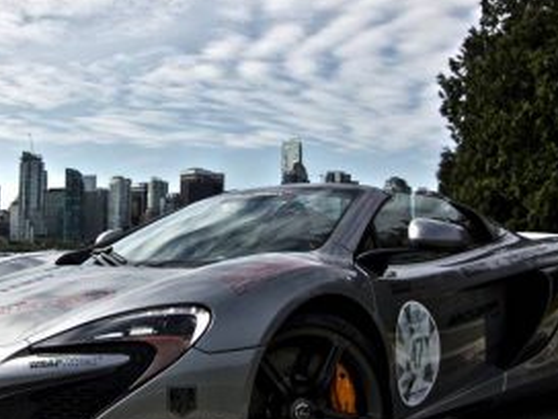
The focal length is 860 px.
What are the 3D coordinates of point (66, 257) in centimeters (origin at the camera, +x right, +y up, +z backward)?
(-103, -24, -406)

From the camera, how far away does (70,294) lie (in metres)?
3.08

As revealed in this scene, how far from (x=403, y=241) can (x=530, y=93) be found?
43.2 m

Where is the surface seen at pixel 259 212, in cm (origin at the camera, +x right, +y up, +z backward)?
(-10, -2, -424)

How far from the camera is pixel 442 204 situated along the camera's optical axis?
4.99m

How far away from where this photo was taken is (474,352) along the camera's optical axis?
14.4 ft

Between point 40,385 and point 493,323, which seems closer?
point 40,385

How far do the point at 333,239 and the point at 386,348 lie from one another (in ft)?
1.72

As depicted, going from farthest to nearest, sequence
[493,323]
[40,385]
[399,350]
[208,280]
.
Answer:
[493,323]
[399,350]
[208,280]
[40,385]

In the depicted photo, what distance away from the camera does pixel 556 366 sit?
16.9 ft

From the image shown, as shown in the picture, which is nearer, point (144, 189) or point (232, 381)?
point (232, 381)

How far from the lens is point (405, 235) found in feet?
14.3

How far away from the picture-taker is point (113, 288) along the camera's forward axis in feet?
10.2

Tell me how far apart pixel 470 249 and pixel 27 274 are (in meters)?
2.32

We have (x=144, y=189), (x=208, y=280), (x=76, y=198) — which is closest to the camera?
(x=208, y=280)

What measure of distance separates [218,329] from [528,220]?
43176 millimetres

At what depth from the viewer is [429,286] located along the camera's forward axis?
4071 millimetres

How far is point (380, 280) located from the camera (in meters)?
3.77

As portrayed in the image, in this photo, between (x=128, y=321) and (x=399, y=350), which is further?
(x=399, y=350)

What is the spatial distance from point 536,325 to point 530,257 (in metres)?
0.38

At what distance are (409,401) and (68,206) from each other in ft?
126

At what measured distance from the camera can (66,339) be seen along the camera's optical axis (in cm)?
273

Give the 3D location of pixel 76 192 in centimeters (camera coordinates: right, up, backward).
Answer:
(-992, 86, -4129)
